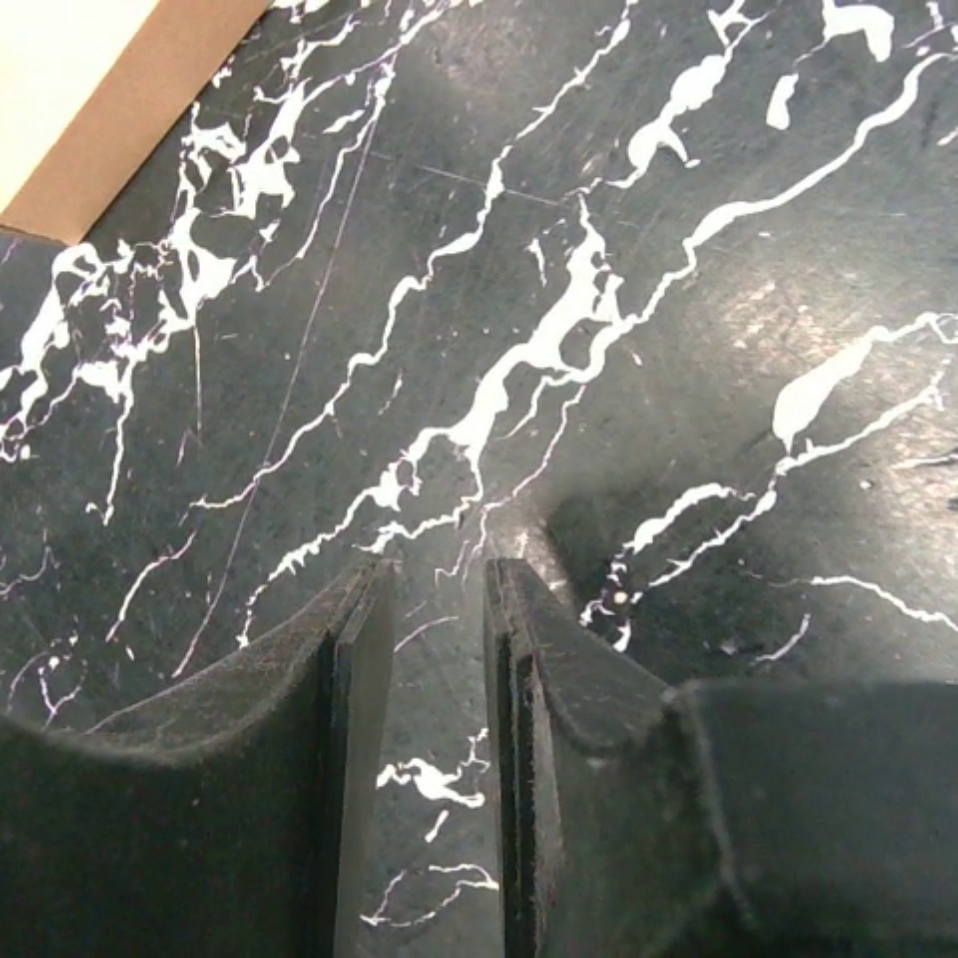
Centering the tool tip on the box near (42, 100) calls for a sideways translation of 4.3 in left.
